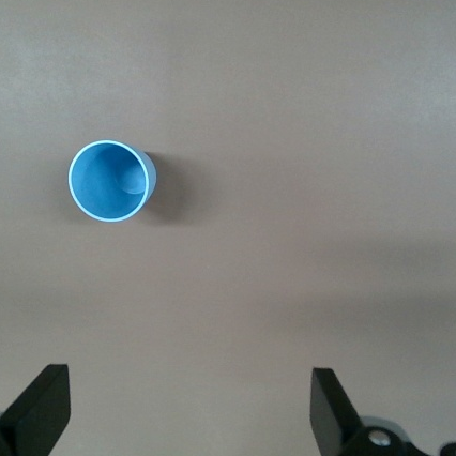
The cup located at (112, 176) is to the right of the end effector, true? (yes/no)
No
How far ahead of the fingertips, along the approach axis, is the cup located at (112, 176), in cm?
34.6 cm
